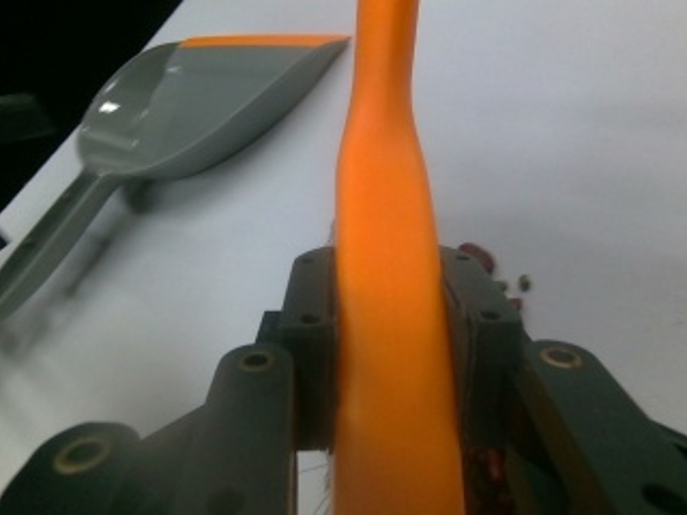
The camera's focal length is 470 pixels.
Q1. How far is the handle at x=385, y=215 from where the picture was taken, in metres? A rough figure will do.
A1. around 0.09 metres

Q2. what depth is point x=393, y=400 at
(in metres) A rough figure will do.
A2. around 0.08 metres

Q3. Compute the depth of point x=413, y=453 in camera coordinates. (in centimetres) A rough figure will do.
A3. around 7 centimetres

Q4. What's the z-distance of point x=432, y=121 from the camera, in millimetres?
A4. around 225 millimetres

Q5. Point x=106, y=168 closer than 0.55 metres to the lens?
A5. yep

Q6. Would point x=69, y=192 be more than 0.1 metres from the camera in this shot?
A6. yep

